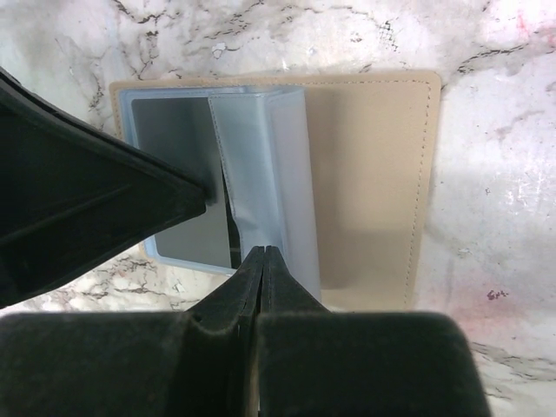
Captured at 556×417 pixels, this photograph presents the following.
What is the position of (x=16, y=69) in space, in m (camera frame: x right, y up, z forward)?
(-0.163, 0.087, 0.208)

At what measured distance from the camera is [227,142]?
0.494 feet

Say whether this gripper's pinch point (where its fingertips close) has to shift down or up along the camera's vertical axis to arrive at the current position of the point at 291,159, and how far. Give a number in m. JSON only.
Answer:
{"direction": "up", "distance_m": 0.040}

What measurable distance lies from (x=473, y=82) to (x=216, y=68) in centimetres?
10.4

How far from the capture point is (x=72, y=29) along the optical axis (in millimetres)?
180

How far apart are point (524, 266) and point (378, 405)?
13.2 cm

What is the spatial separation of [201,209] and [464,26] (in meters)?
0.125

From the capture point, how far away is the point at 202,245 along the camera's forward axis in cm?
18.0

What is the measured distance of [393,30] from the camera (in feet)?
0.398

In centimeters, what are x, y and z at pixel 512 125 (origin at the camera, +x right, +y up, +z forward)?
(8.0, 2.9, 11.7)

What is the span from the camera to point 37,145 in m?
0.113

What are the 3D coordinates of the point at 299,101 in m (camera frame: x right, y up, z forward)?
(0.008, 0.043, 0.135)

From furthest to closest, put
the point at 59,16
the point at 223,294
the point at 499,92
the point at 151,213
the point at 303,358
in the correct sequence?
the point at 59,16 → the point at 151,213 → the point at 499,92 → the point at 223,294 → the point at 303,358

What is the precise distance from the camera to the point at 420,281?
149mm

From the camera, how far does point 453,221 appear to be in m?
0.135

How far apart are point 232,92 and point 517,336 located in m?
0.156

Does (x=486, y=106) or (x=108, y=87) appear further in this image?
(x=108, y=87)

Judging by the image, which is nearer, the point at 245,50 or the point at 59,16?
the point at 245,50

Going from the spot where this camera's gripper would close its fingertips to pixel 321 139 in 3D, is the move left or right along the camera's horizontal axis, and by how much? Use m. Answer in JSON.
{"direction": "right", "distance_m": 0.023}

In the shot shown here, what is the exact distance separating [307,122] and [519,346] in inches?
5.08

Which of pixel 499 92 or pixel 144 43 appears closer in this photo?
pixel 499 92

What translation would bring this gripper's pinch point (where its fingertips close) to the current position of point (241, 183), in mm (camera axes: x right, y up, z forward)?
(-12, 32, 5)

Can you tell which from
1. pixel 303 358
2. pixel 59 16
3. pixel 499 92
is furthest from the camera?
pixel 59 16

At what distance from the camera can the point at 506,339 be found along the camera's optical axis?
14.2cm

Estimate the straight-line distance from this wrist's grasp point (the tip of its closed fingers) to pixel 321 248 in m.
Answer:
0.029

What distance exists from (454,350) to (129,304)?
0.824ft

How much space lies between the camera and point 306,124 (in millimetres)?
141
